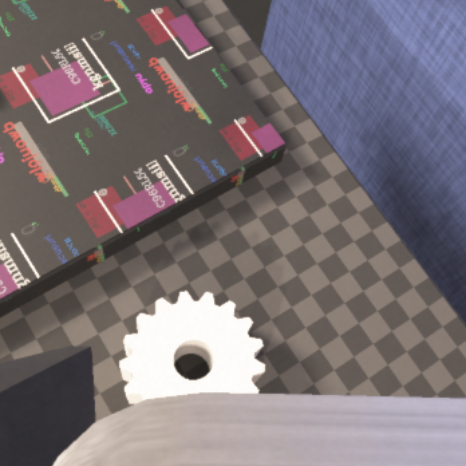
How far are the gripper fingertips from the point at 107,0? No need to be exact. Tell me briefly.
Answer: approx 179 mm
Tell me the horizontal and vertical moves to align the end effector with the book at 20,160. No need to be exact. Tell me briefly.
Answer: You'd go 94 mm to the left and 34 mm up.
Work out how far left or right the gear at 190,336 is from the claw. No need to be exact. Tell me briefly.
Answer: About 36 mm to the left, I think.
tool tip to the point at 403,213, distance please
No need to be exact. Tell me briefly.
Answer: I'd put it at 378 mm.
